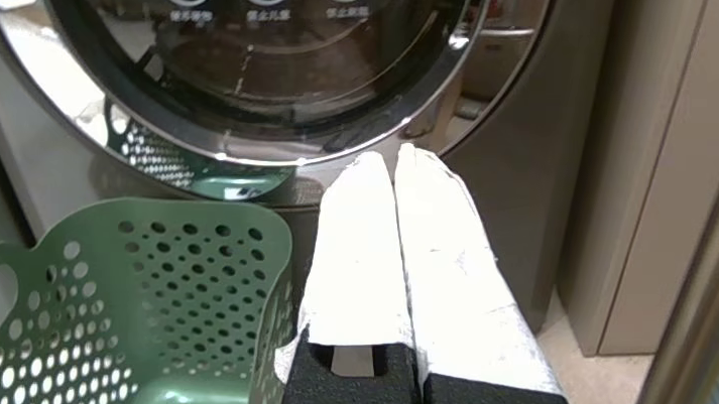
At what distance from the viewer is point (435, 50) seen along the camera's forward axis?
65.6cm

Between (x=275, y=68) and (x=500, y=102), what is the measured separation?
0.232 meters

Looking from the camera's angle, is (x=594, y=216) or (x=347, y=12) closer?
(x=347, y=12)

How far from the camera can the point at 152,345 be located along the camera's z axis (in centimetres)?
86.0

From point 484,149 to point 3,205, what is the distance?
0.593 metres

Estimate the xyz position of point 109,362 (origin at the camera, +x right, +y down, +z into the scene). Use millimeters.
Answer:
(-313, 200, 816)

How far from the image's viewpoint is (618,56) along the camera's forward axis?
2.363 feet

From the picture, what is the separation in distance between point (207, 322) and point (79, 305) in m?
0.159

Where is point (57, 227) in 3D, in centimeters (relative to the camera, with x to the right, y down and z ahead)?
(-33.0, 2.7, 71.2)

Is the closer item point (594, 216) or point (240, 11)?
point (240, 11)

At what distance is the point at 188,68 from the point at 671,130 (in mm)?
501

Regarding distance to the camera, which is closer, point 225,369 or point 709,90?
point 709,90

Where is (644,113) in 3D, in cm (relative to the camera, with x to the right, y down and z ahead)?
(29.8, -9.3, 70.4)

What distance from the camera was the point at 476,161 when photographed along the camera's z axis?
0.734 metres

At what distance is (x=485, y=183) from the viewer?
2.475 ft

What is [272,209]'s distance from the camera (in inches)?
29.57

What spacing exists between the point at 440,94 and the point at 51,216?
481 mm

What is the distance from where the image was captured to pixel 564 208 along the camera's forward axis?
2.660ft

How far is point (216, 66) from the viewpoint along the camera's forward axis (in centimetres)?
65.5

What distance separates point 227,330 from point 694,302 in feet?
1.985

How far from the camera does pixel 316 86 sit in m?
0.671
